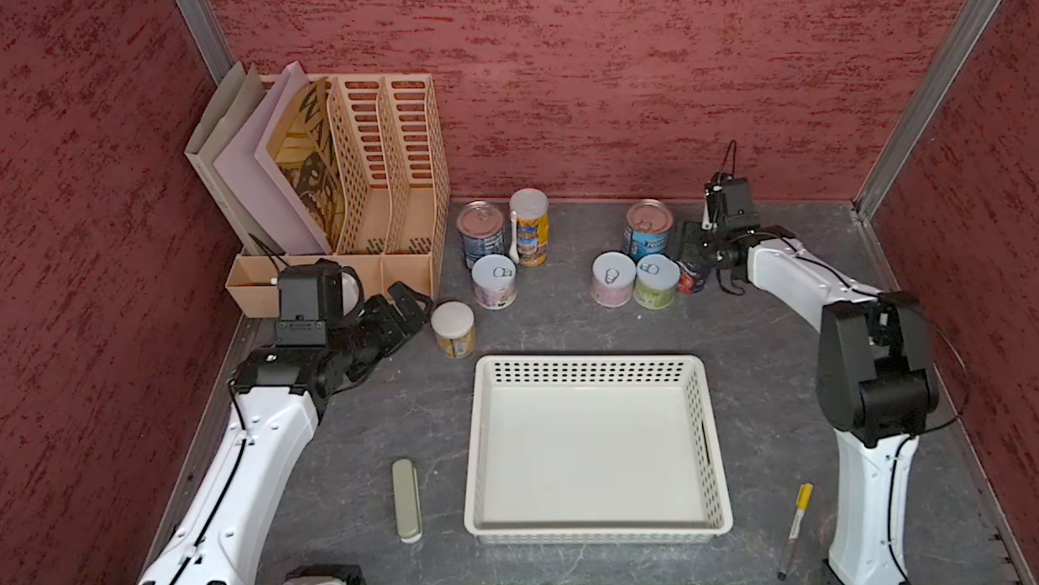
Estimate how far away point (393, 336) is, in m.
0.725
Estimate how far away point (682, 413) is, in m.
0.950
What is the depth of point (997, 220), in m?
0.918
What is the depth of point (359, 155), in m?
1.165
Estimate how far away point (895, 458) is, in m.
0.597
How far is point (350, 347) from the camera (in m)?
0.672
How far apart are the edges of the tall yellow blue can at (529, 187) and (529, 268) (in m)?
0.152
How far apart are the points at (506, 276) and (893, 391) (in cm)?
62.0
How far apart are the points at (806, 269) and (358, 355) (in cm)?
51.1
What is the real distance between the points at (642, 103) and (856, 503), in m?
0.720
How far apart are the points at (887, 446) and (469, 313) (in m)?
0.599
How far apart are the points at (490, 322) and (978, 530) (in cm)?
77.7
